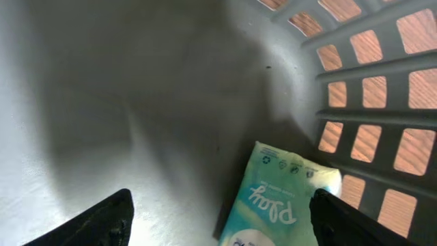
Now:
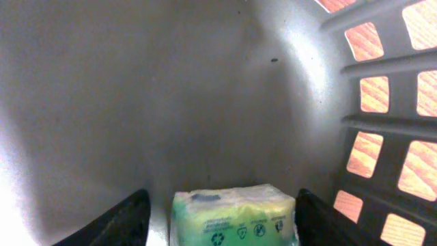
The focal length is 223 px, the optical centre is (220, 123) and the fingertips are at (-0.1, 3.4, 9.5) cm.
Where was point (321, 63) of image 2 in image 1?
[302, 71]
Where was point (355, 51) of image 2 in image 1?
[324, 63]
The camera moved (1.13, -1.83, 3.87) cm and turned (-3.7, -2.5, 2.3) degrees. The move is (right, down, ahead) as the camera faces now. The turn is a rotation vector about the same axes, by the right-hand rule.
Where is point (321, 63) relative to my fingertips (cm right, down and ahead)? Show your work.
Match in image 1: (302, 71)
Lens distortion: small
With the camera's turn undone = (302, 71) rotated by (3.7, 2.5, -2.3) degrees = (312, 51)
Shift in y = 51 - 63 = -12 px
Pixels from centre = 51 - 123 = -72 px
Depth = (focal length * move down - pixels from centre * move ahead) / shift = (223 * (-1.83) - (-72) * 3.87) / (-12) = (-408.09 - (-278.64)) / (-12) = -129.45 / (-12) = 10.8 cm
Right of the camera = (x - centre x) * depth / focal length = (321 - 220) * 10.8 / 223 = 4.9 cm
Down from the camera = (y - centre y) * depth / focal length = (63 - 123) * 10.8 / 223 = -2.9 cm
From the fingertips = (right, down, depth) - fingertips = (4.9, -2.9, 10.8) - (-0.1, 3.4, 9.5) = (5.0, -6.3, 1.3) cm
Between the fingers? no
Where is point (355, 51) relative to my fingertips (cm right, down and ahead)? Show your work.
Match in image 1: (324, 63)
Lens distortion: small
With the camera's turn undone = (324, 63) rotated by (3.7, 2.5, -2.3) degrees = (336, 41)
Shift in x = 336 - 355 = -19 px
Pixels from centre = 336 - 220 = 116 px
Depth = (focal length * move right - pixels from centre * move ahead) / shift = (223 * 1.13 - 116 * 3.87) / (-19) = (251.99 - 448.92) / (-19) = -196.93 / (-19) = 10.4 cm
Right of the camera = (x - centre x) * depth / focal length = (355 - 220) * 10.4 / 223 = 6.3 cm
Down from the camera = (y - centre y) * depth / focal length = (51 - 123) * 10.4 / 223 = -3.4 cm
From the fingertips = (right, down, depth) - fingertips = (6.3, -3.4, 10.4) - (-0.1, 3.4, 9.5) = (6.4, -6.8, 0.9) cm
Between the fingers? no
